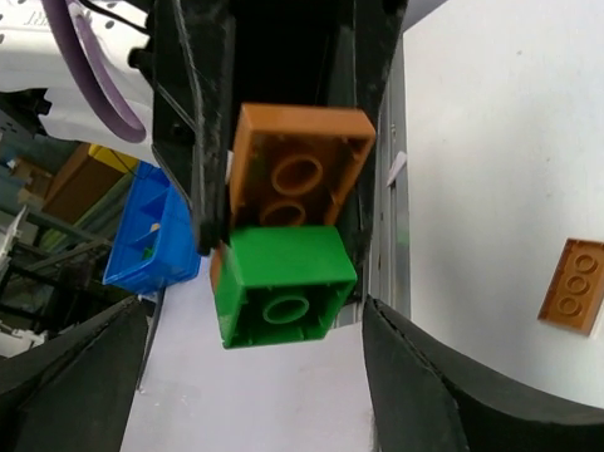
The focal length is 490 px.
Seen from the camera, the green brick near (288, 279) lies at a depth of 0.123 m.
